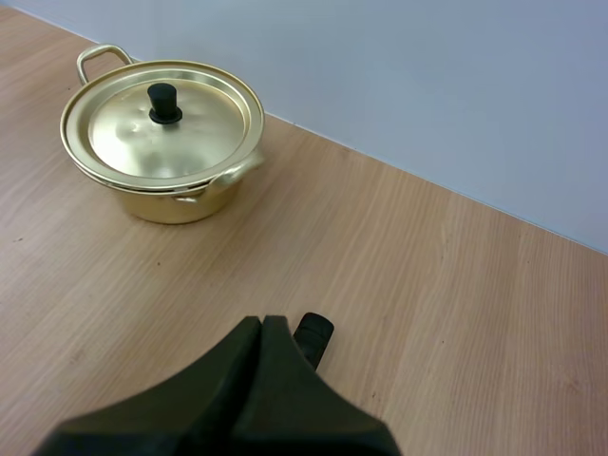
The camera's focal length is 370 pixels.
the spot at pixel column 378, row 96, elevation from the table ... 79mm
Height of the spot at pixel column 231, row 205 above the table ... 0mm
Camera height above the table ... 296mm
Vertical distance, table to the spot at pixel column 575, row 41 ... 180mm
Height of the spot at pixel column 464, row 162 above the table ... 41mm
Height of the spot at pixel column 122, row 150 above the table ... 73mm
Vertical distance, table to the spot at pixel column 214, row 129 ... 74mm
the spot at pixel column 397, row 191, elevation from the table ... 0mm
